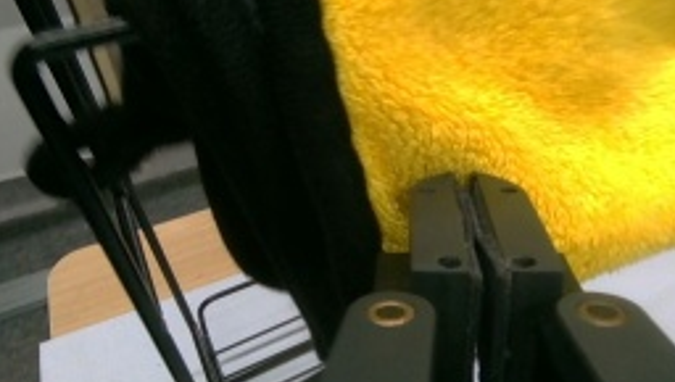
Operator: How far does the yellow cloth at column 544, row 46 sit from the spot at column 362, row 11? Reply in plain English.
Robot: About 4.3 centimeters, straight-line.
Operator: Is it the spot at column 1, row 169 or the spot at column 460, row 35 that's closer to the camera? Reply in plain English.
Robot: The spot at column 460, row 35.
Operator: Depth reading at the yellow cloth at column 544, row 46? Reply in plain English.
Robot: 12.6 centimeters or so.
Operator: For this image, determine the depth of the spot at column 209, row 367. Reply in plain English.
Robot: 34.7 centimeters from the camera.
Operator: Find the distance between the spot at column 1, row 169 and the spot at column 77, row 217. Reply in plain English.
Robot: Roughly 18.5 centimeters.
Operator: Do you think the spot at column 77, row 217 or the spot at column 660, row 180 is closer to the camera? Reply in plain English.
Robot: The spot at column 660, row 180 is closer.
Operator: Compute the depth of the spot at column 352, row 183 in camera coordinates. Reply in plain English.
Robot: I'd say 11.8 centimeters.
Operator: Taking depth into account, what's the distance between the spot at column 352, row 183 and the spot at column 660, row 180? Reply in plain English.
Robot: Approximately 7.5 centimeters.
